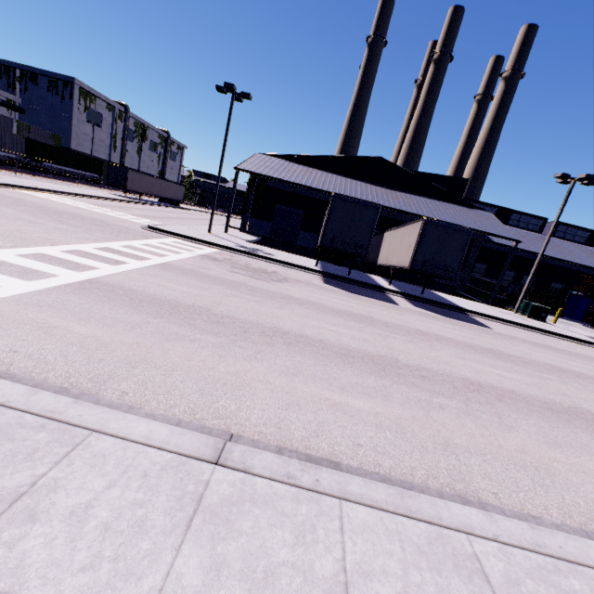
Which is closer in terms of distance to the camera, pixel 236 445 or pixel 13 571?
pixel 13 571

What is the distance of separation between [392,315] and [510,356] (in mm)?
4330

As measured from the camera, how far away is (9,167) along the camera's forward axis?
35.5 meters

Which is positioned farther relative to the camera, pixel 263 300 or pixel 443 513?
pixel 263 300

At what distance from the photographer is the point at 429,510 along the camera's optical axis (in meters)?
2.98

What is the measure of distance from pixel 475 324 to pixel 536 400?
342 inches

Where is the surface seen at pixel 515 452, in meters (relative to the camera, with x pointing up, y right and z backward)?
(-2.57, 3.61, -4.90)

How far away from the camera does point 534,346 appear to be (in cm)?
1357

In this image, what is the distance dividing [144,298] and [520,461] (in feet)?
26.8

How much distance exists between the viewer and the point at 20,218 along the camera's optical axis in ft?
41.0

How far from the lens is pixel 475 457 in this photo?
4512mm

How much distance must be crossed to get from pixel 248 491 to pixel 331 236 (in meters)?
14.1

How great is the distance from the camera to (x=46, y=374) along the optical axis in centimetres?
391

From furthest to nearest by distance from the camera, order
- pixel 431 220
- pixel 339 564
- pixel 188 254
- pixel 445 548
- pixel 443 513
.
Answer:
pixel 431 220
pixel 188 254
pixel 443 513
pixel 445 548
pixel 339 564

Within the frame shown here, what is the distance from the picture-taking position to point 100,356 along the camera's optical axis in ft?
15.0

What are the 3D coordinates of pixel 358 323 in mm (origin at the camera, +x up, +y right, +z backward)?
(-890, 2077, -9992)

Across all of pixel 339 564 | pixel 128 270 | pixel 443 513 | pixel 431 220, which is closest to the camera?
pixel 339 564

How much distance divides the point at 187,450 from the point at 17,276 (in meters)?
6.75

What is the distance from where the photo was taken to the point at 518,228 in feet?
121

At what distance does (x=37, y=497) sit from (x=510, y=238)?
29972 millimetres

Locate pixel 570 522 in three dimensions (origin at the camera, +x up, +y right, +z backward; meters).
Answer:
(-2.82, 3.42, -3.72)

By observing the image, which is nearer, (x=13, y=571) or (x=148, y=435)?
(x=13, y=571)

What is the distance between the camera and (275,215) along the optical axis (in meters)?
31.3
